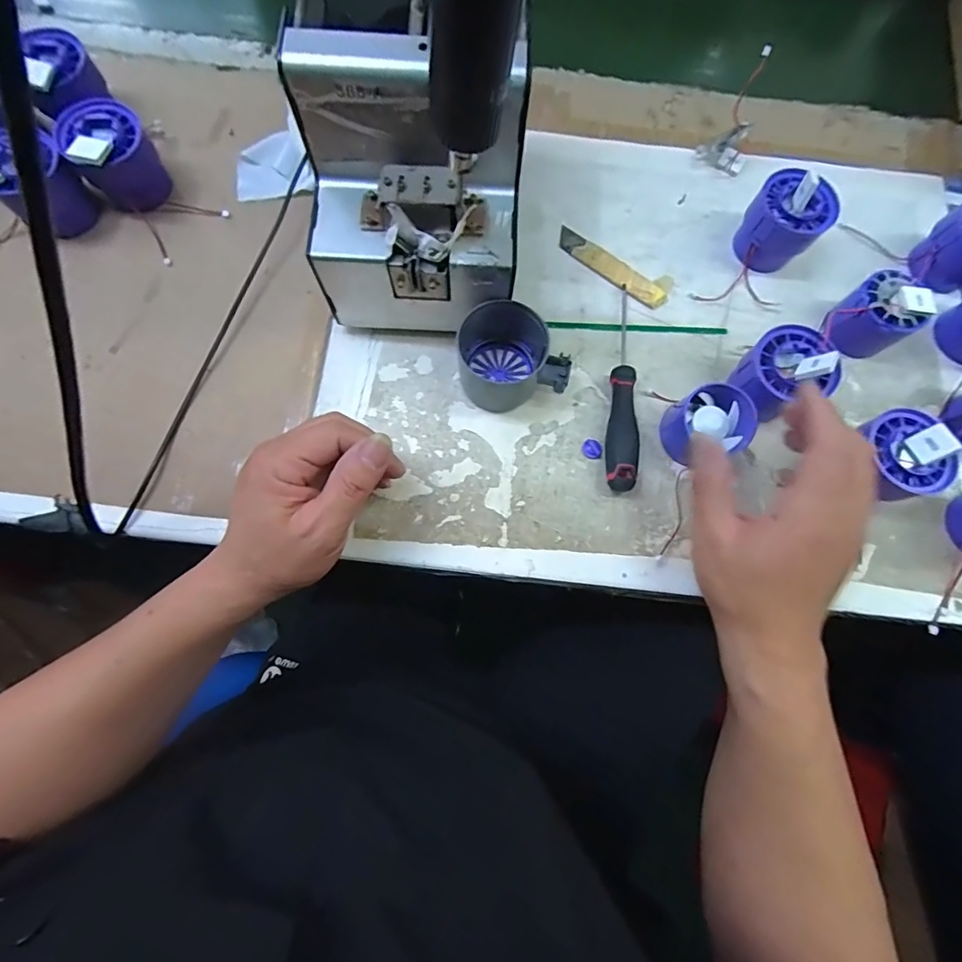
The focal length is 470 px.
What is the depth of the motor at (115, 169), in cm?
34.9
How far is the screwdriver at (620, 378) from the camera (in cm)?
34.3
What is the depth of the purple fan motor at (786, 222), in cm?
35.9
